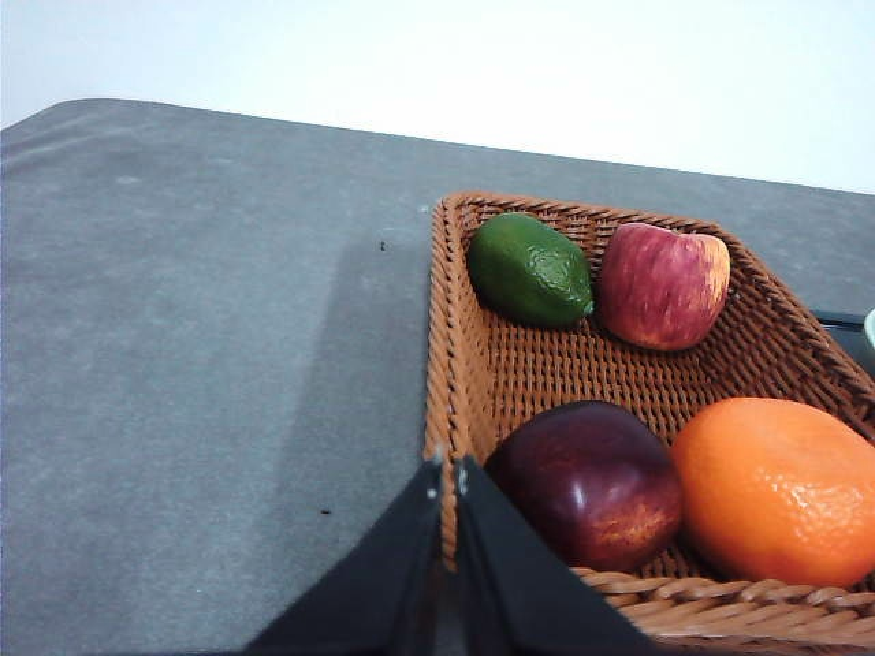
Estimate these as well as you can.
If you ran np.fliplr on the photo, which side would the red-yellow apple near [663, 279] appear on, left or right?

Left

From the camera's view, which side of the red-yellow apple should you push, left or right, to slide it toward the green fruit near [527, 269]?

Right

